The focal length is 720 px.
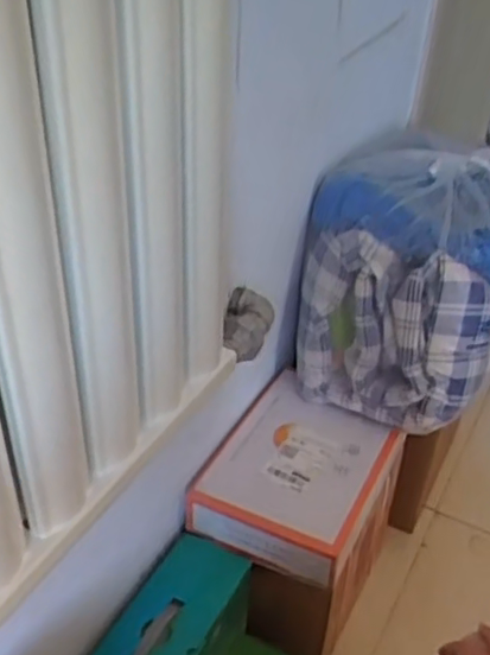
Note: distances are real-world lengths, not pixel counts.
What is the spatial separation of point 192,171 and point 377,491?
553 mm

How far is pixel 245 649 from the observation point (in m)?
1.015

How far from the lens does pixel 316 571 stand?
0.925m

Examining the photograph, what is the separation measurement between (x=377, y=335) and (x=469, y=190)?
29.3 cm

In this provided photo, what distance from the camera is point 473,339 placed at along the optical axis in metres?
1.024

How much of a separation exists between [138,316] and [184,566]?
1.389 ft

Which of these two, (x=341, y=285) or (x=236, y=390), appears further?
(x=236, y=390)

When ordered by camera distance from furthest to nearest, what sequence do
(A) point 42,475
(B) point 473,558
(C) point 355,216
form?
(B) point 473,558 → (C) point 355,216 → (A) point 42,475

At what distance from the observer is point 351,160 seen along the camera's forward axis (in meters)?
1.150

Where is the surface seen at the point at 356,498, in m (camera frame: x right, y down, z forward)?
(0.155, 0.239, 0.993)

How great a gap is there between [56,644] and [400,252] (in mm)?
676

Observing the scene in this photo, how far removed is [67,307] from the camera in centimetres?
57.7

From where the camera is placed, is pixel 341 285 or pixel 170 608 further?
pixel 341 285

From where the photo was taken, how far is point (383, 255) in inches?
40.25

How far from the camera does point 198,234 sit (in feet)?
2.660

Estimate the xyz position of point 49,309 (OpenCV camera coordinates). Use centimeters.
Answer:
(-14.9, -1.4, 55.6)

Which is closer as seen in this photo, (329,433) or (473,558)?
(329,433)

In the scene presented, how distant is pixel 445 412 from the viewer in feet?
3.426

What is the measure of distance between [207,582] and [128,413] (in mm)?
362

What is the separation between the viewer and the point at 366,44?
115.3cm

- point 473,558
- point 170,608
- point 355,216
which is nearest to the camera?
point 170,608

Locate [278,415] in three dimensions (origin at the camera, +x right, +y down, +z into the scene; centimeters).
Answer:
(5.2, 13.8, 111.8)

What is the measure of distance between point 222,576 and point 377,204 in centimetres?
57.1
